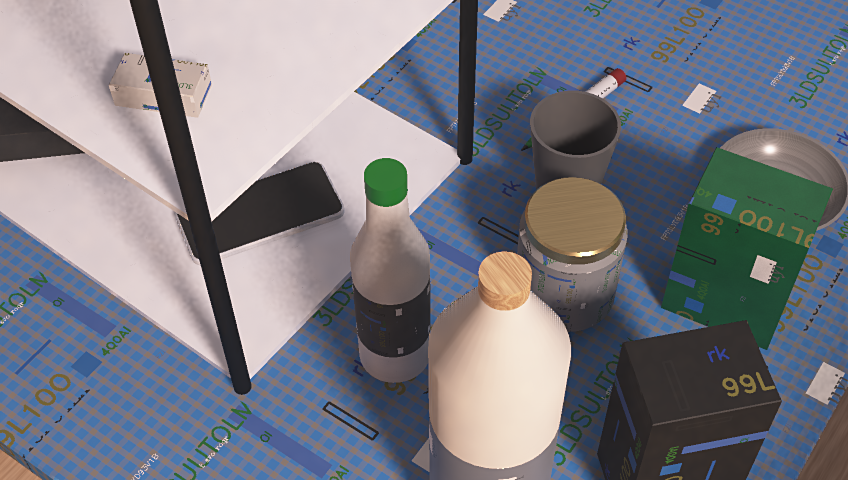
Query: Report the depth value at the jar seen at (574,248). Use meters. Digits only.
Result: 0.940
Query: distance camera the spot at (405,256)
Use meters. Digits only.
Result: 0.875
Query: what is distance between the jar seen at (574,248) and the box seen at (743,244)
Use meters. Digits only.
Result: 0.129
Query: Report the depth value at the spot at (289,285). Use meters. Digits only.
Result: 1.047
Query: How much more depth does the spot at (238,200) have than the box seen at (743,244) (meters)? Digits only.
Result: 0.167
